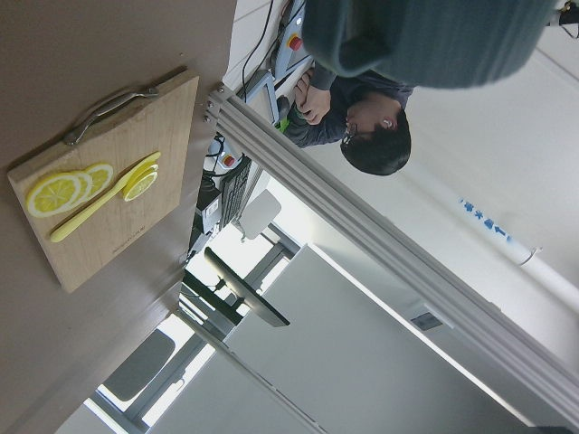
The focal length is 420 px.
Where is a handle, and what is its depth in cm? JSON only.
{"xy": [75, 135], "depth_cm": 41.6}
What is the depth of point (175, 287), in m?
1.368
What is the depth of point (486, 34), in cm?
13.7
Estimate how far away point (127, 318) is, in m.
1.131
